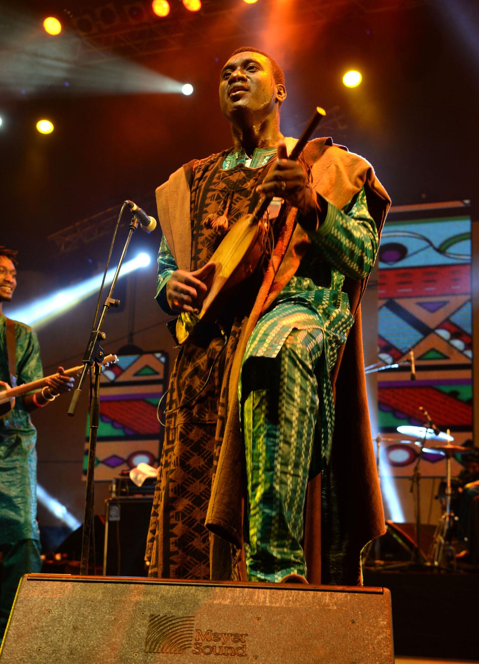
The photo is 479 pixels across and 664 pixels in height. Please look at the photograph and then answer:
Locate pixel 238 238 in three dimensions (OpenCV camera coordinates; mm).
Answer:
(-4, -285, 2092)

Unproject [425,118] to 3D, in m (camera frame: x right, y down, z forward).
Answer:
(2.16, -2.48, 7.99)

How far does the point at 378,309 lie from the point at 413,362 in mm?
2084

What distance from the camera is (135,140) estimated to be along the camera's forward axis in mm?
8766

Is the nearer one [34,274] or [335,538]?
[335,538]

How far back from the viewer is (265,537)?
5.41 ft

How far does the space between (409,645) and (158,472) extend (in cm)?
279

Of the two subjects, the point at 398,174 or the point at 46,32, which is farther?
the point at 398,174

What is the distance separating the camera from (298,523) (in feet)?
5.64

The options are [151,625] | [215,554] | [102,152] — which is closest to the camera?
[151,625]

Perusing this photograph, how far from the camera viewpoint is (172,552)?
2.16m

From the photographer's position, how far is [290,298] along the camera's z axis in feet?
6.65

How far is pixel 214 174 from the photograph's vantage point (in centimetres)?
257

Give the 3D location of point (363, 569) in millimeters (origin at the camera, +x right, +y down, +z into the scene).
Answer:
(1032, 1973, 5703)

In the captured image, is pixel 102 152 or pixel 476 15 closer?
pixel 476 15

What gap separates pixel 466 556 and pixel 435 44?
5630 mm

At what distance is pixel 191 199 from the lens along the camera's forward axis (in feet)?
8.39

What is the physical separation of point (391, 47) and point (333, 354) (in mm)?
5963

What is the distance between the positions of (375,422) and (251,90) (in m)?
7.30

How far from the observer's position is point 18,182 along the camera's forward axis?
9375mm

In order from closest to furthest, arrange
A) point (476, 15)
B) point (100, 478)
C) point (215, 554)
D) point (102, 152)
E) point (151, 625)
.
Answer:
1. point (151, 625)
2. point (215, 554)
3. point (476, 15)
4. point (102, 152)
5. point (100, 478)

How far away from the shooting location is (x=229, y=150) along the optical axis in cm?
268

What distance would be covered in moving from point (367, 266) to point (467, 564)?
6574mm
